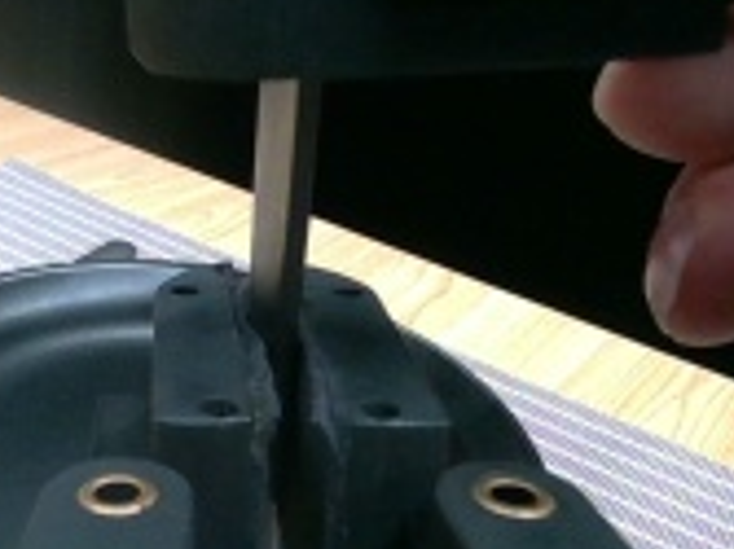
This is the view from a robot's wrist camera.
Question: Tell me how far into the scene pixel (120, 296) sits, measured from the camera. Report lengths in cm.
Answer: 34.5 centimetres.

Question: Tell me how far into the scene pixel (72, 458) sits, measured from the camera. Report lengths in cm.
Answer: 27.8 centimetres.

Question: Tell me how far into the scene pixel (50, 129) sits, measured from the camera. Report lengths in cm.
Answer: 56.2 centimetres.

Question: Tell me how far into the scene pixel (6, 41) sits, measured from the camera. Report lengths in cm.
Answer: 139.3 centimetres.

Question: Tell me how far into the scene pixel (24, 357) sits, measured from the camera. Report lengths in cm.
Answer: 31.1 centimetres.

